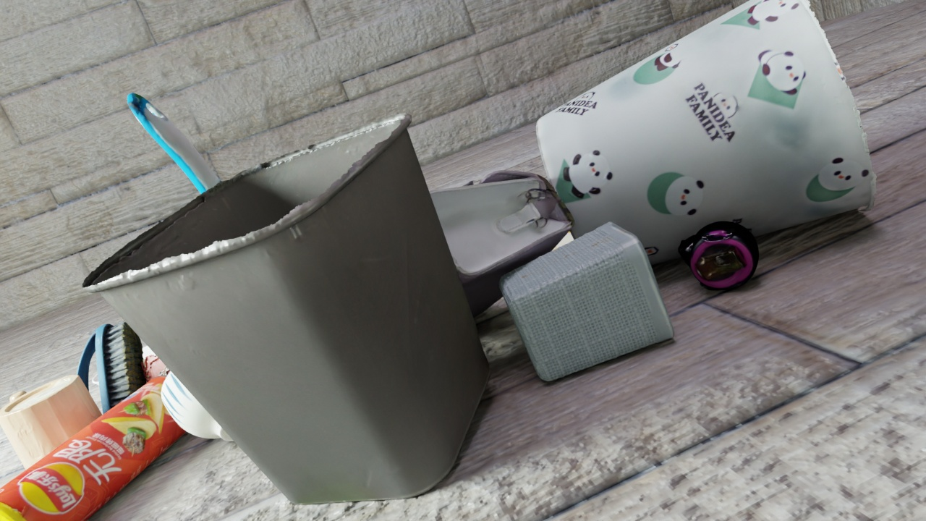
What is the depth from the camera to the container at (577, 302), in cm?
54.8
